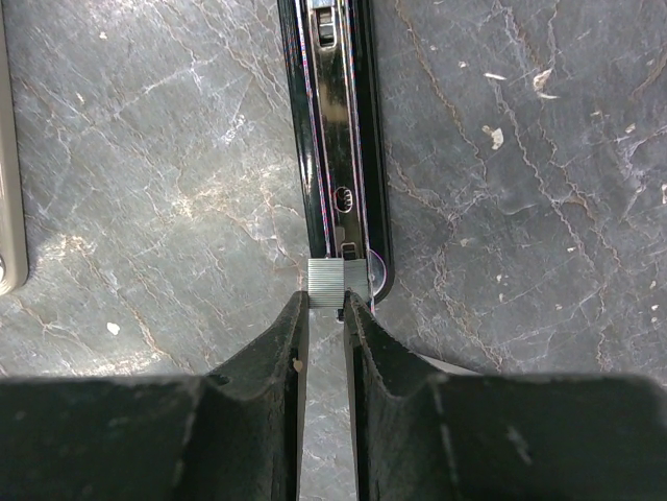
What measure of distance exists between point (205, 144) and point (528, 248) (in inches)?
5.79

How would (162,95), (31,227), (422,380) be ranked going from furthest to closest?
(31,227)
(162,95)
(422,380)

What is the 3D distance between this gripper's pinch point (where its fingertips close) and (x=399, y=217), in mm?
54

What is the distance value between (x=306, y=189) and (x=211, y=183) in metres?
0.044

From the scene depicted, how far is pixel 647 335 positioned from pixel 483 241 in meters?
0.101

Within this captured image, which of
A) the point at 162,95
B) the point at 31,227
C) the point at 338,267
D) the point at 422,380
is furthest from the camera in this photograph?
the point at 31,227

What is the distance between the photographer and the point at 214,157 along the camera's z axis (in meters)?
0.169

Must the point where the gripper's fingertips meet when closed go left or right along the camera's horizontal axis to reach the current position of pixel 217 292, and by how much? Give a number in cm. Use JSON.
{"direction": "left", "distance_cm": 5.3}

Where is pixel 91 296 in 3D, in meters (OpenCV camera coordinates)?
(-0.120, 0.023, 0.201)

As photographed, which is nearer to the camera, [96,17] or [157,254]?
[96,17]

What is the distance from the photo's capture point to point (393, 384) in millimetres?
71

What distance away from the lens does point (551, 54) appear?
148 millimetres

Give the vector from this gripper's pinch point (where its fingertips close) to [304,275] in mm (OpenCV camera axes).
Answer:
(-10, -7, 42)

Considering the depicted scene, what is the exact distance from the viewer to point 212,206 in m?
0.178

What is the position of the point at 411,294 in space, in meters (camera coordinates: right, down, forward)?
(0.038, 0.021, 0.194)

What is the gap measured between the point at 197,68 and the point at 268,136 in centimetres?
3.6

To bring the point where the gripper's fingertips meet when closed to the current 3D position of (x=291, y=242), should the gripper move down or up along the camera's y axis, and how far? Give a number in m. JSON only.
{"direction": "up", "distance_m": 0.022}

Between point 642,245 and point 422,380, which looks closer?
point 422,380

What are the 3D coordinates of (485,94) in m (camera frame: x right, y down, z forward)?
(0.059, -0.060, 0.155)

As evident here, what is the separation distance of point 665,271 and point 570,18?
0.397ft

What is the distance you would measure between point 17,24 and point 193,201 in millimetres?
89

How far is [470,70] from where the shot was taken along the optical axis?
15.1 centimetres

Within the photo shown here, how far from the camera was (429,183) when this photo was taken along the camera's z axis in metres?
0.170

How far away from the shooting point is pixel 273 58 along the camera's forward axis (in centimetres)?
15.2

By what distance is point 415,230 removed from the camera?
0.179 m

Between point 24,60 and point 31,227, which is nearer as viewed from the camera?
point 24,60

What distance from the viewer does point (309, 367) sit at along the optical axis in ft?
0.706
